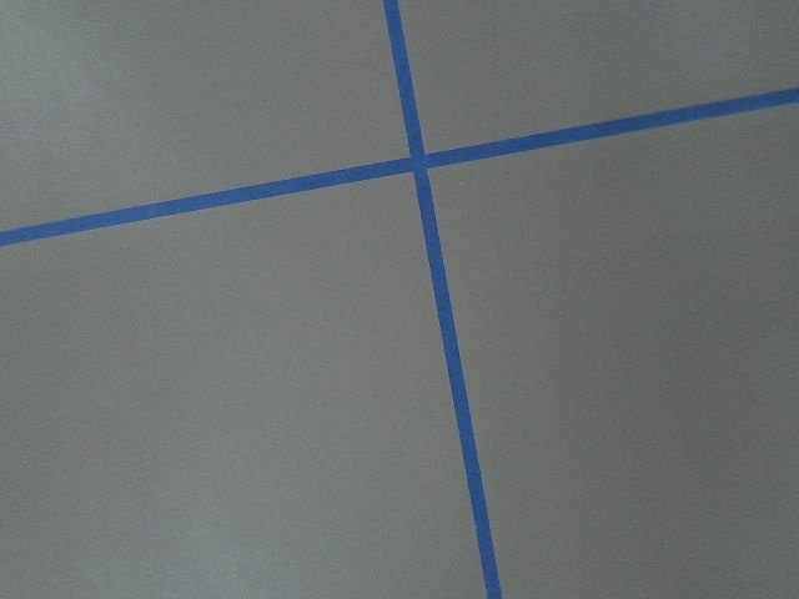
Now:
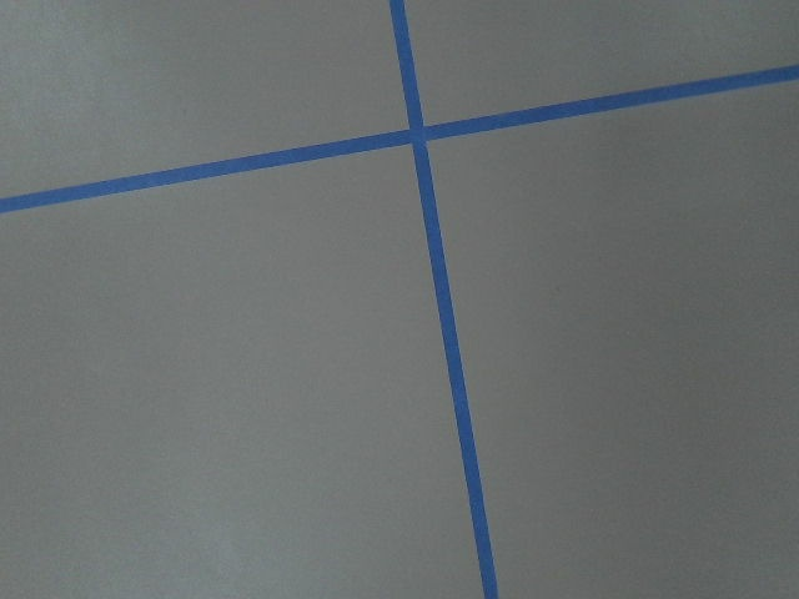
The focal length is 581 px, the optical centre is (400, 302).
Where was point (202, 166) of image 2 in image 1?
[202, 197]
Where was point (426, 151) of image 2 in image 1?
[427, 179]
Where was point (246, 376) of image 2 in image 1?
[249, 407]
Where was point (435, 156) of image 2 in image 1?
[436, 183]
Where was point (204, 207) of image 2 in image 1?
[204, 238]
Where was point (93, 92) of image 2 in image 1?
[90, 124]
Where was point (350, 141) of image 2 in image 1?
[350, 170]
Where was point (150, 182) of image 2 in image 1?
[149, 213]
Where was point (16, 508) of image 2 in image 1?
[20, 542]
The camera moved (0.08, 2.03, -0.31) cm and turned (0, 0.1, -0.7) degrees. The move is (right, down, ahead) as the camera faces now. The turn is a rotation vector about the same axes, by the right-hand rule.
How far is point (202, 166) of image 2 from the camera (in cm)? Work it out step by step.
Match in image 1: (202, 197)
Lens distortion: small
With the camera's turn undone = (202, 197) rotated by (0, -0.1, 0.7) degrees = (202, 195)
Parallax in y = 195 - 166 = 29 px
Pixels from centre = 195 - 302 = -107 px
Depth = (focal length * move down - pixels from centre * move ahead) / parallax = (581 * 2.03 - (-107) * (-0.31)) / 29 = (1179.43 - 33.17) / 29 = 1146.26 / 29 = 39.5 cm
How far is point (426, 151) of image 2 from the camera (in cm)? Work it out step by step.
Match in image 1: (427, 179)
Lens distortion: small
With the camera's turn undone = (427, 179) rotated by (0, -0.1, 0.7) degrees = (427, 179)
Parallax in y = 179 - 151 = 28 px
Pixels from centre = 179 - 302 = -123 px
Depth = (focal length * move down - pixels from centre * move ahead) / parallax = (581 * 2.03 - (-123) * (-0.31)) / 28 = (1179.43 - 38.13) / 28 = 1141.3 / 28 = 40.8 cm
